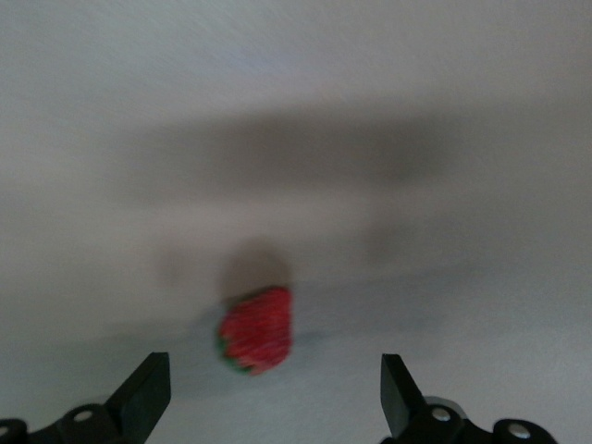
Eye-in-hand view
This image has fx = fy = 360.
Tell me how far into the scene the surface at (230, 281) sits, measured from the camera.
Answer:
16.0 centimeters
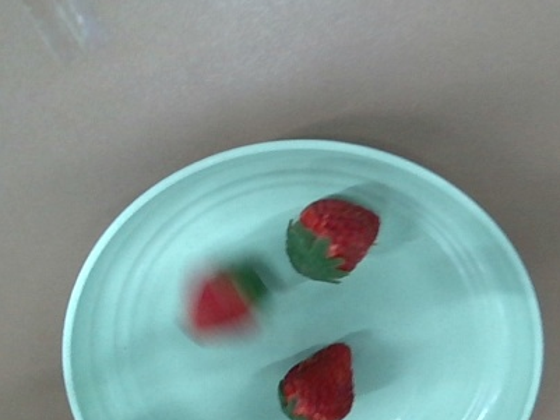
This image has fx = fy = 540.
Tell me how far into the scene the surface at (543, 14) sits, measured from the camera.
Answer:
20.8 centimeters
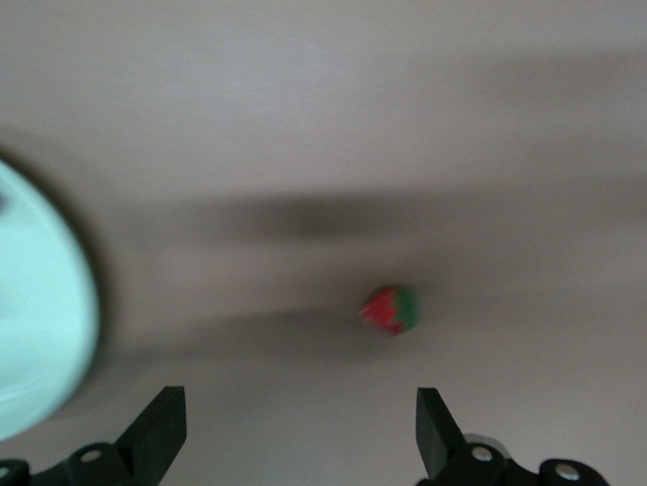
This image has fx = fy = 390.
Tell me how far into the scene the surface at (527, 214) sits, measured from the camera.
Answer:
26.3 centimeters
